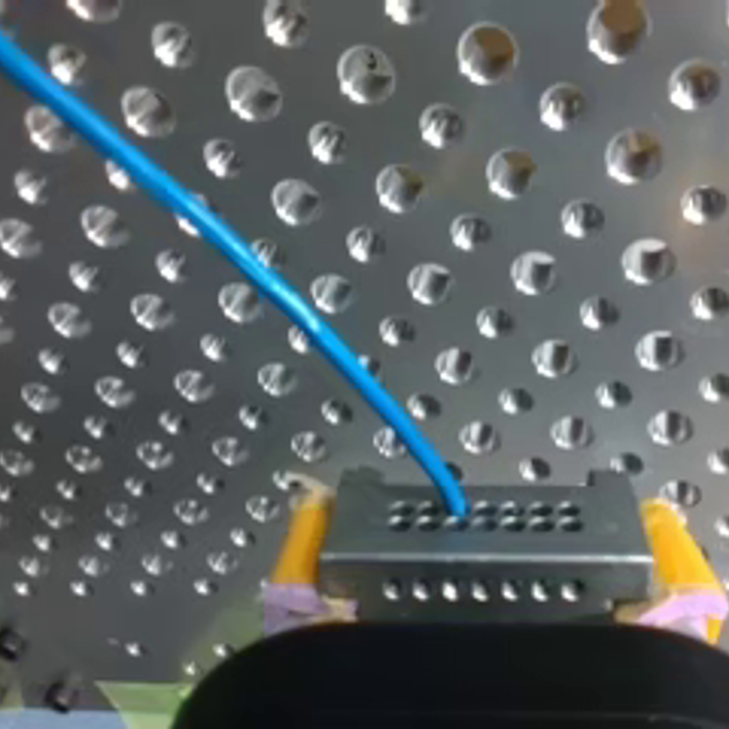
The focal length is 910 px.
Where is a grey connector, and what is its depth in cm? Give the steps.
Location: (490, 566)
Edges: (323, 549), (651, 549)
Span in pixels = 651 - 323 = 328 px
True span: about 4.3 cm
Distance = focal length * true span / span in pixels = 910 * 4.3 / 328 = 11.9 cm
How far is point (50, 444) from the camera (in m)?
0.221
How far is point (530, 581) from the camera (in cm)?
12.1
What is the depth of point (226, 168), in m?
0.163
